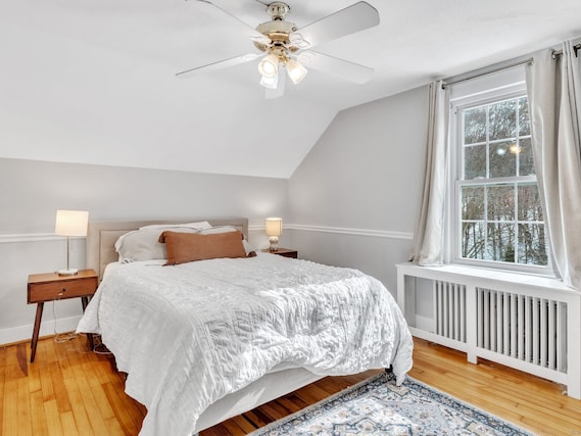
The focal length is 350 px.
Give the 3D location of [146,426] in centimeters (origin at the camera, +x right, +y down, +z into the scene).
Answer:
(-63, 92, 156)

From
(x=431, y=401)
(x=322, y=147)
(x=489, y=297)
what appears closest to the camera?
(x=431, y=401)

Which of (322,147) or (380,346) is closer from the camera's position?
(380,346)

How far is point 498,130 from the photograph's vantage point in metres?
2.88

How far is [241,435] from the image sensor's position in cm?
185

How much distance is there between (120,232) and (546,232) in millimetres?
3606

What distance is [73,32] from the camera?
7.41ft

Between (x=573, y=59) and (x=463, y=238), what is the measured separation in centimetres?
153

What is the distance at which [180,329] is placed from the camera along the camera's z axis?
167 cm

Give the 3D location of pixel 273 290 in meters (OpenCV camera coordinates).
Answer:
(-0.10, 0.43, 2.08)

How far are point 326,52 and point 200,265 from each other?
1.94 m

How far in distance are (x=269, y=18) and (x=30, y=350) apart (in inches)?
125

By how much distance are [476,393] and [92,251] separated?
3332 millimetres

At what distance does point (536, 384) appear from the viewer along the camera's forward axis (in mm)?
2340

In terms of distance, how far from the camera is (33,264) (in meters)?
3.17

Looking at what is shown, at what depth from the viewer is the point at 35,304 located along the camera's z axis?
126 inches

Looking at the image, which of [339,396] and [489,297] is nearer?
[339,396]

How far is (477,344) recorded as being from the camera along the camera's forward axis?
106 inches

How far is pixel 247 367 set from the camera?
1685mm

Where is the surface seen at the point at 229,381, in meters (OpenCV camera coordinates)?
(-0.28, 0.75, 1.61)

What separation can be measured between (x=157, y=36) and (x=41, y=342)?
2.74 metres

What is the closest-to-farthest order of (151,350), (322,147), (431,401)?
1. (151,350)
2. (431,401)
3. (322,147)

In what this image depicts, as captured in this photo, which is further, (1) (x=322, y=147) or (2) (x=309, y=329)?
(1) (x=322, y=147)
